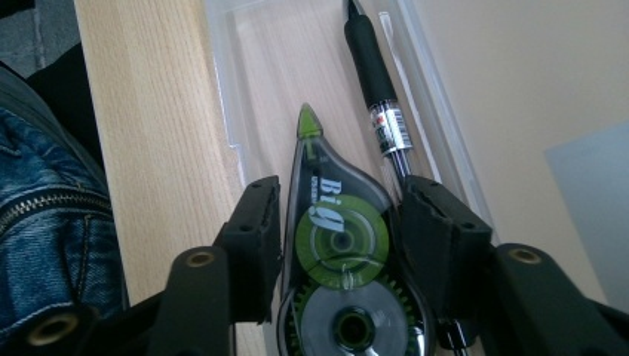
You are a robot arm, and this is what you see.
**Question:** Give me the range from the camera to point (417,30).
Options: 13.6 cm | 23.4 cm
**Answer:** 13.6 cm

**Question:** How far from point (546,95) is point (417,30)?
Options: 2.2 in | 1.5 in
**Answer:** 2.2 in

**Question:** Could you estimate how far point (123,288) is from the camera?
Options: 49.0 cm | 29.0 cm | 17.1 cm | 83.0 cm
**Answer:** 17.1 cm

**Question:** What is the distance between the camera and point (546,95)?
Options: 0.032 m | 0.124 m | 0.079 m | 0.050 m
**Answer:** 0.124 m

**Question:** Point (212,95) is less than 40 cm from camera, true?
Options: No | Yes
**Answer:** Yes

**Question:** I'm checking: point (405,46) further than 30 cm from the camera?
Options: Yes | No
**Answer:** No

